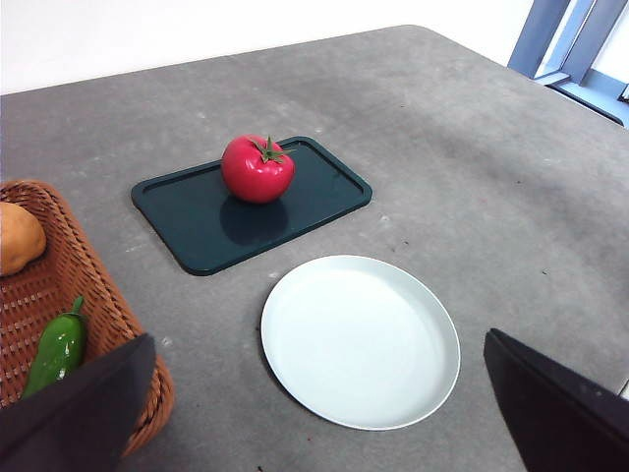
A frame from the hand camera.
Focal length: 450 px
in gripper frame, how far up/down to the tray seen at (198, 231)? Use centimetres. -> 9.8 down
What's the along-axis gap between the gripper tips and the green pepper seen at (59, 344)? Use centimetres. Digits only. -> 18.4
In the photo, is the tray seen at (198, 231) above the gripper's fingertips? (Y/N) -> Y
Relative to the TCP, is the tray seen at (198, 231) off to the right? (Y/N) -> N
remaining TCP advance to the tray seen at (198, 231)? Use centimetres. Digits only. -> 36.5
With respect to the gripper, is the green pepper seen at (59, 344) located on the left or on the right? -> left
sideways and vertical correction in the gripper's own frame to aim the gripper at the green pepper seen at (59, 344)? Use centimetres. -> 19.9 to the left, 12.4 down
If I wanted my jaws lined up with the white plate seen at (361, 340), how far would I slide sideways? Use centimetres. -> 3.7 to the right
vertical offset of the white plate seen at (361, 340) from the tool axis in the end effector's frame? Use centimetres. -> 17.4 down
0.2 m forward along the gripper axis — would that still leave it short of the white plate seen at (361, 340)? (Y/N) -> Y
